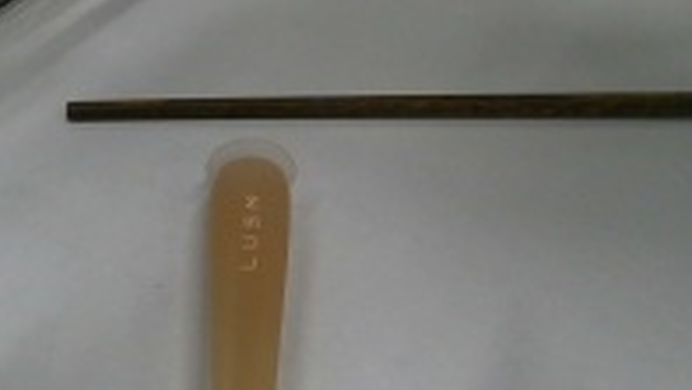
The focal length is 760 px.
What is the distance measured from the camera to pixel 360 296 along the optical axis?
0.553ft

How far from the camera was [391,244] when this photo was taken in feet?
0.596

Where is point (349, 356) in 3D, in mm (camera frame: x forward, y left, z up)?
(157, -1, -34)

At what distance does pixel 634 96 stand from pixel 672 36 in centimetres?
4.5

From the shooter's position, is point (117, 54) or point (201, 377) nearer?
point (201, 377)

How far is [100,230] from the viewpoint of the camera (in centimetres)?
17.2

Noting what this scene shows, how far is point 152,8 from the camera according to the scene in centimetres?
23.8

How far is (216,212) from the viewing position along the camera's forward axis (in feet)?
0.531

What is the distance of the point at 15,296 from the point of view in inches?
6.13

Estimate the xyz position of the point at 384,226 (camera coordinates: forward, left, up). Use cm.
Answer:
(18.5, -0.9, -0.8)

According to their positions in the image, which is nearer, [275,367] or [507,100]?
[275,367]

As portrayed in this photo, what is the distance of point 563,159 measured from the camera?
212mm

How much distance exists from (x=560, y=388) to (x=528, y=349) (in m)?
0.011

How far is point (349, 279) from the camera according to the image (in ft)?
0.565

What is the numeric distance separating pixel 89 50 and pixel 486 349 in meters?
0.140

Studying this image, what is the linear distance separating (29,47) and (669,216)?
18.1 centimetres

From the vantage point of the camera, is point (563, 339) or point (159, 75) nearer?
point (563, 339)
